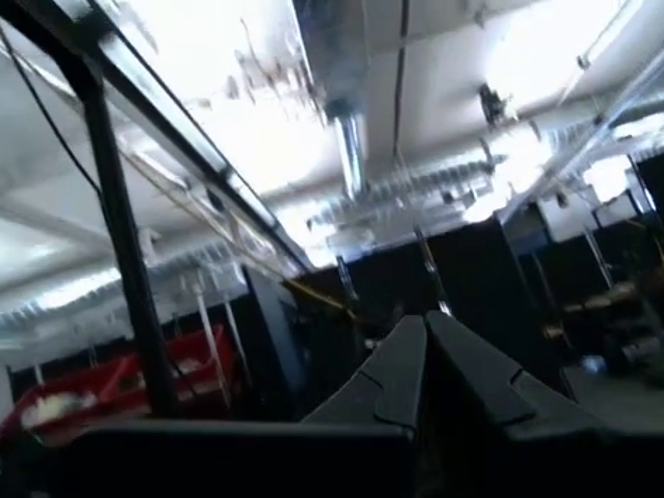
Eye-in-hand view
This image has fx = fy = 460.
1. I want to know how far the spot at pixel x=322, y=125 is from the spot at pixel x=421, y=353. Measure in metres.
3.08 m.
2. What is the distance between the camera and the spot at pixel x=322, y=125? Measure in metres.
3.05 m.
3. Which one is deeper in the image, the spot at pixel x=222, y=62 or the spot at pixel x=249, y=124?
The spot at pixel x=249, y=124.
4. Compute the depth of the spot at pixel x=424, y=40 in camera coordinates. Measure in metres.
2.71 m.
